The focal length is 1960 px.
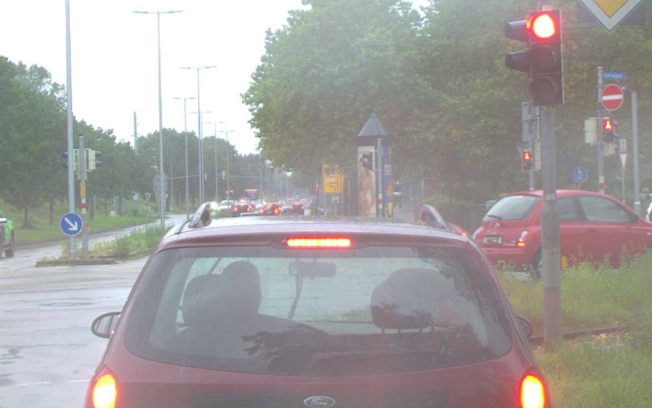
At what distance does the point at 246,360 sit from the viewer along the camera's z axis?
243 inches

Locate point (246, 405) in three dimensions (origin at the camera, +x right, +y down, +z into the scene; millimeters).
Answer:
(-249, 623, 6091)

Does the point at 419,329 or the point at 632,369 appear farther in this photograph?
the point at 632,369

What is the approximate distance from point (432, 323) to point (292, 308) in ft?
1.46

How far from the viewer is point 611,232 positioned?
32.3 m

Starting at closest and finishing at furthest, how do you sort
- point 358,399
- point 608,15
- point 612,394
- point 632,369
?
point 358,399, point 612,394, point 632,369, point 608,15

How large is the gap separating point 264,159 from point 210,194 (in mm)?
204

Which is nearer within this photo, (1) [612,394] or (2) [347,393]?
(2) [347,393]

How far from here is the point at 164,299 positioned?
6.15 m

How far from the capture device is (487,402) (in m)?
6.07

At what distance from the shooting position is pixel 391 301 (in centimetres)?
616

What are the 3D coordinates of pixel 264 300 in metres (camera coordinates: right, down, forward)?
(-0.19, 0.30, 6.20)

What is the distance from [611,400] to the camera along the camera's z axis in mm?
12197

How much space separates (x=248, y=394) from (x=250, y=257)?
451mm

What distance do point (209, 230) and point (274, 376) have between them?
0.56 metres

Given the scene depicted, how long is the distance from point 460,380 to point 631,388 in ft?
20.9

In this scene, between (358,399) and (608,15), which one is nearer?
(358,399)

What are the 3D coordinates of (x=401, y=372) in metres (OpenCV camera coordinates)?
(0.23, 0.52, 6.07)

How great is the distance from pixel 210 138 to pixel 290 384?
0.81 m

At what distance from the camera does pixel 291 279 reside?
6101mm

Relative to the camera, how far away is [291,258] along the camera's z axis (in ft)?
20.5

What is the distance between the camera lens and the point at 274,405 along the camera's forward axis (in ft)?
19.9

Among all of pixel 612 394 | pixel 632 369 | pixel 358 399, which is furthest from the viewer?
pixel 632 369
